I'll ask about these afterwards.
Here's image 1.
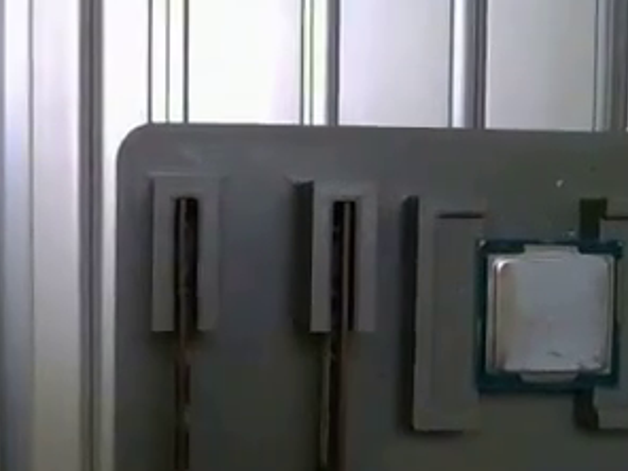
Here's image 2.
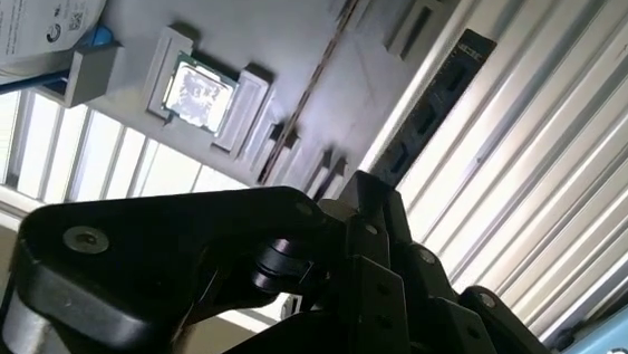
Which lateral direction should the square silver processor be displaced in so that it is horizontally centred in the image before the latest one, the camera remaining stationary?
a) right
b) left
b) left
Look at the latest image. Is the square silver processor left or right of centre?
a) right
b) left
b) left
